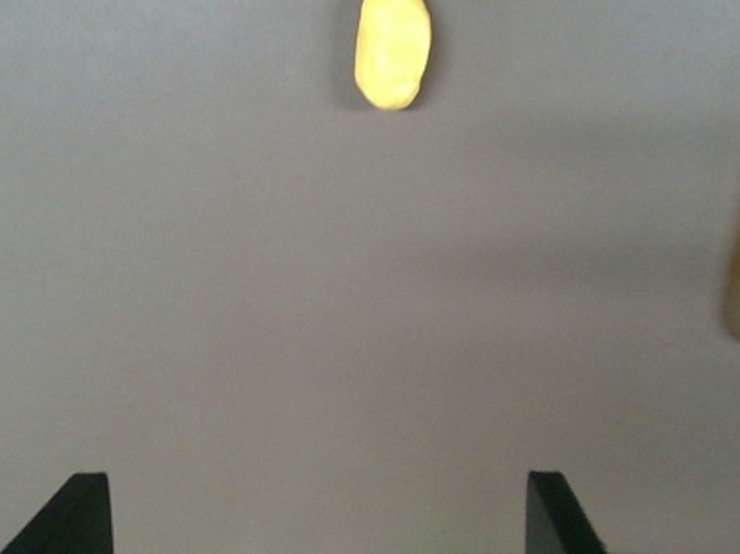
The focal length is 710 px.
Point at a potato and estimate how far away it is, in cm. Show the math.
Location: (396, 44)
Edge pixels: (354, 44), (432, 44)
Apparent size = 432 - 354 = 78 px
Actual size ≈ 5.7 cm
Depth = focal length × actual size / apparent size = 710 × 5.7 / 78 = 51.9 cm
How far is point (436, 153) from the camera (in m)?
0.579
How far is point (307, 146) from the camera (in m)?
0.583
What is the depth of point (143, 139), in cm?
58.7
